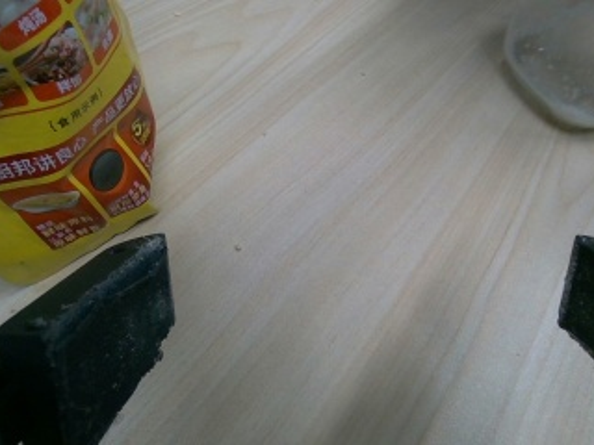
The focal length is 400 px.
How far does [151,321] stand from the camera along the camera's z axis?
0.079 meters

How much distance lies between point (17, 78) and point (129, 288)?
0.050 m

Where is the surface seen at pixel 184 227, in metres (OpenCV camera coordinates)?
(-0.039, 0.002, 0.145)

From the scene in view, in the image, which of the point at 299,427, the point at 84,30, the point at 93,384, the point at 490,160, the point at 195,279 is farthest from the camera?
the point at 490,160

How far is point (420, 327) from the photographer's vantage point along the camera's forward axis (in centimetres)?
12.9

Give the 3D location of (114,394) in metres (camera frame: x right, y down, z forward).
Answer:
(-0.030, 0.028, 0.068)

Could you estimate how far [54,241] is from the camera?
12.0 cm

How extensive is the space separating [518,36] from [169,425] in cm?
22.7

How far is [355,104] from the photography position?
18.1 centimetres

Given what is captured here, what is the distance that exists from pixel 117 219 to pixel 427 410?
0.111m

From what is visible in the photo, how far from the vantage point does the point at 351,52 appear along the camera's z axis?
0.657 feet

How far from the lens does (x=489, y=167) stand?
0.166 meters

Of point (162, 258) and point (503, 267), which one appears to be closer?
point (162, 258)

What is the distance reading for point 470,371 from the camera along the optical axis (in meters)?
0.122

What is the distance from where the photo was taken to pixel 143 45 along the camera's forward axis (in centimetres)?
19.4

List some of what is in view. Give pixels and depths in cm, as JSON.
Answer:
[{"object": "pouch", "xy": [28, 119], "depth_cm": 9.1}]

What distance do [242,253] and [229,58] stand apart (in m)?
0.104

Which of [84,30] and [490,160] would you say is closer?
[84,30]
